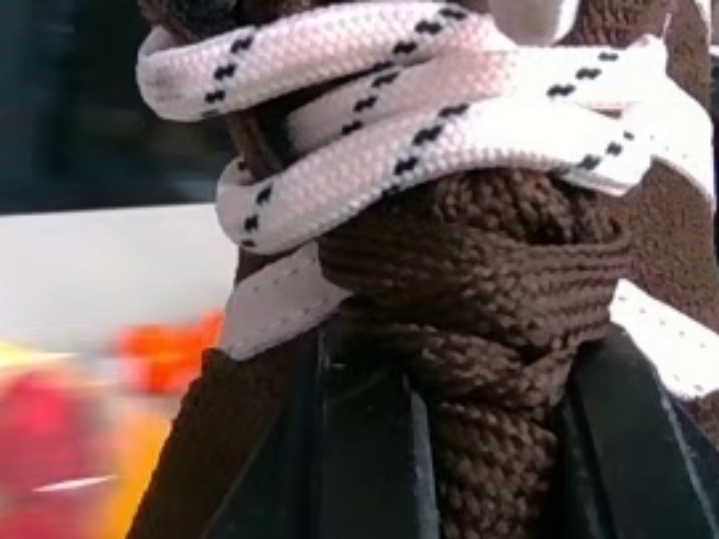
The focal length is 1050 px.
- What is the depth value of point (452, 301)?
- 7.4 cm from the camera.
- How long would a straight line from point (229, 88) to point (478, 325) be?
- Looks like 2.6 cm.
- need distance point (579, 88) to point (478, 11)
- Around 1.0 cm.
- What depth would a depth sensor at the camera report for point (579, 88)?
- 7.6 cm, roughly.
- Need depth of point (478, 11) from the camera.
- It's roughly 7.9 cm from the lens.
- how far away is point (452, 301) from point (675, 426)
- Roughly 1.7 cm in a straight line.
